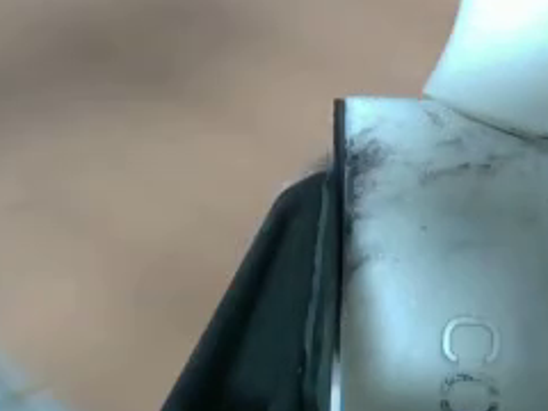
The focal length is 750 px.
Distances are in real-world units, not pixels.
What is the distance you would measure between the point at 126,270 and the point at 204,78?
0.222 metres

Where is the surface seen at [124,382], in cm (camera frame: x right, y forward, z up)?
(-9.7, 52.6, -11.9)

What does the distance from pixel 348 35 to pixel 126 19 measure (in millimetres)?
229

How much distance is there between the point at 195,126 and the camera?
686mm

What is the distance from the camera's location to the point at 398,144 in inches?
5.23

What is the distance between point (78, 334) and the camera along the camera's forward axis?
0.558 meters

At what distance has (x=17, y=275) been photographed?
60.2 cm

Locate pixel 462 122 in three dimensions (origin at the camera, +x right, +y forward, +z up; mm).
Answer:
(34, 132, 15)

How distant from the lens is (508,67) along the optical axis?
0.432 ft

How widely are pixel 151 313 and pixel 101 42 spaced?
33.8cm

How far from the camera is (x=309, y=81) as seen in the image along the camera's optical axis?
70.7cm

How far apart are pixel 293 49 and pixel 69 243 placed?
282 millimetres

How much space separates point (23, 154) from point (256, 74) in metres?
0.214

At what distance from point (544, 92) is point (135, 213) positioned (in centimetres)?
52.1

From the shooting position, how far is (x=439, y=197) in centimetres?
12.7

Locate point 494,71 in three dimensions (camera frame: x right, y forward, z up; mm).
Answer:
(40, 132, 24)

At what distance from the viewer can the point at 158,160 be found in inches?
26.11

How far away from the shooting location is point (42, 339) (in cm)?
56.0
